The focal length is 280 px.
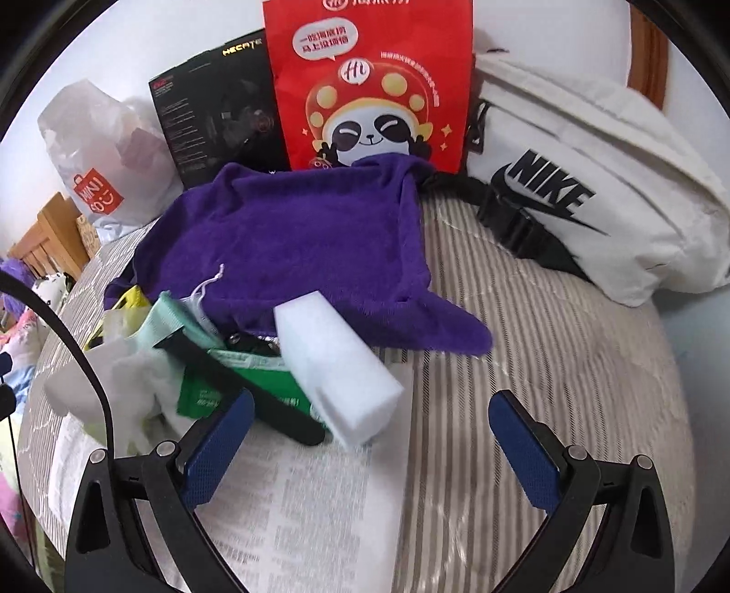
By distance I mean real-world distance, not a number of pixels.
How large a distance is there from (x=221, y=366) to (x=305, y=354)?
7.4cm

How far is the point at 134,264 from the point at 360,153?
0.309m

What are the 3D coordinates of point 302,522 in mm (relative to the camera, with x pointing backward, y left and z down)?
(-128, 41, 126)

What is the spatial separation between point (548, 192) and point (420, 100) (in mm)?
169

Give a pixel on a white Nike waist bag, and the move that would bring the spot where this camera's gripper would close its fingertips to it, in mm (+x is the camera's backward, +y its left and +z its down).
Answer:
[594, 196], offset (-47, -198, -138)

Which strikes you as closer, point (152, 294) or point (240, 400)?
point (240, 400)

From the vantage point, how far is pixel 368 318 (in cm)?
18.2

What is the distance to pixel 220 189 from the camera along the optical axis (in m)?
0.310

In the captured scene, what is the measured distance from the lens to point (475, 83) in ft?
0.725

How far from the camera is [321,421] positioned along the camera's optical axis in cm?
16.7

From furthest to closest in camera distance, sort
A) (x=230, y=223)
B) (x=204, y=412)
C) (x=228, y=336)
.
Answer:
1. (x=230, y=223)
2. (x=228, y=336)
3. (x=204, y=412)

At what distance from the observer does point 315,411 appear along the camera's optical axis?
6.71 inches

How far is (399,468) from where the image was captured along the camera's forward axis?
146 millimetres

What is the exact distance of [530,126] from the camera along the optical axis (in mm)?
202

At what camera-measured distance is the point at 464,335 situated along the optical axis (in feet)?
0.611

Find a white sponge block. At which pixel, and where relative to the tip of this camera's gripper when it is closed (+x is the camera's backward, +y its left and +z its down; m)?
[337, 364], offset (-0.005, 0.017, -0.010)

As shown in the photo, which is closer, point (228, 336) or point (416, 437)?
point (416, 437)

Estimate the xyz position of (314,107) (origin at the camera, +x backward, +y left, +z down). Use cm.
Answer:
(-26.7, 6.8, -24.2)

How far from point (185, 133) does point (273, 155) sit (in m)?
0.157

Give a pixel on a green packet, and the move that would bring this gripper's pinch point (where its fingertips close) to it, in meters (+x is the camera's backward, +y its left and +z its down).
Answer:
(283,385), offset (-0.045, 0.059, 0.013)
